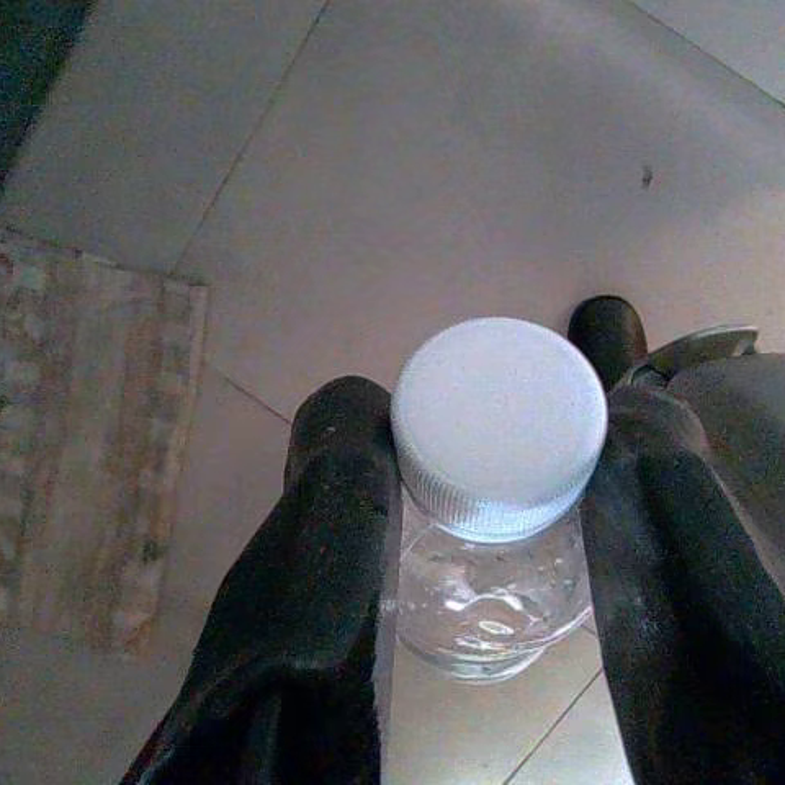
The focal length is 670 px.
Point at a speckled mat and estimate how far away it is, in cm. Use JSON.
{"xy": [44, 444], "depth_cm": 72.2}
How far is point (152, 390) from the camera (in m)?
0.699
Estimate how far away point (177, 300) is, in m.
0.683
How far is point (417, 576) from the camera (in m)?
0.116
